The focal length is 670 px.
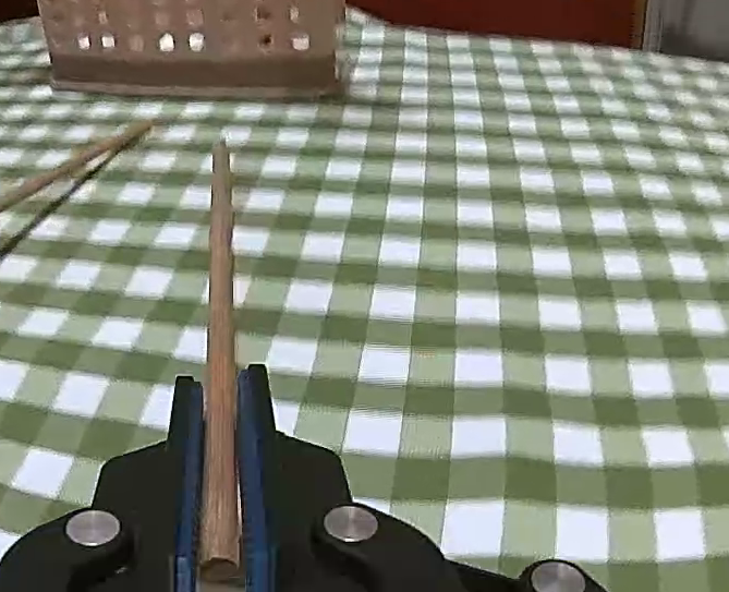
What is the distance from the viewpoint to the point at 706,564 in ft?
0.488

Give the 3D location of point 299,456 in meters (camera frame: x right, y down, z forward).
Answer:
(-0.009, 0.024, 0.099)

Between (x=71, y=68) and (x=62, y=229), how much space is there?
164 millimetres

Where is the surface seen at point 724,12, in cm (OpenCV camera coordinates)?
(89.5, -62.3, 132.3)

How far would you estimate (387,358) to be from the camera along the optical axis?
0.681 ft

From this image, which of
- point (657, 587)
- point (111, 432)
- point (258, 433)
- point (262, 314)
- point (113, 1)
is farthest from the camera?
point (113, 1)

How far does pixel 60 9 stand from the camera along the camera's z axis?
0.336 meters

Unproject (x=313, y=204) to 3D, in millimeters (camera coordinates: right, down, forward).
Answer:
(-21, -37, 273)

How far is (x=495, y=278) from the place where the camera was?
238 millimetres

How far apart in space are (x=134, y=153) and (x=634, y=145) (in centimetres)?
25.3

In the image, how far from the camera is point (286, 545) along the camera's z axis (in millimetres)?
82

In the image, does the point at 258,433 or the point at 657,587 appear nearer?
the point at 258,433

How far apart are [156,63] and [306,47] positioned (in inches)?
3.46

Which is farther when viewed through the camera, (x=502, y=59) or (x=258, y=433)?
(x=502, y=59)

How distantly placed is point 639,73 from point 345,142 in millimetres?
220

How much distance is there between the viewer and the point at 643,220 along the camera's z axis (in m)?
0.268

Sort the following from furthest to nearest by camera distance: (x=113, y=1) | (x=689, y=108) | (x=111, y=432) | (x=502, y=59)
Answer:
(x=502, y=59) → (x=689, y=108) → (x=113, y=1) → (x=111, y=432)

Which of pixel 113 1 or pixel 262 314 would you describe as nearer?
pixel 262 314

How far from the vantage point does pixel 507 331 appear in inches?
8.56

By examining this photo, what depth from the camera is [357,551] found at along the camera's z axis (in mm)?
79

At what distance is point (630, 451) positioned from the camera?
0.178 meters

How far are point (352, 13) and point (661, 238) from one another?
45.0 centimetres

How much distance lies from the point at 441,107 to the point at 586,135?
0.080 meters
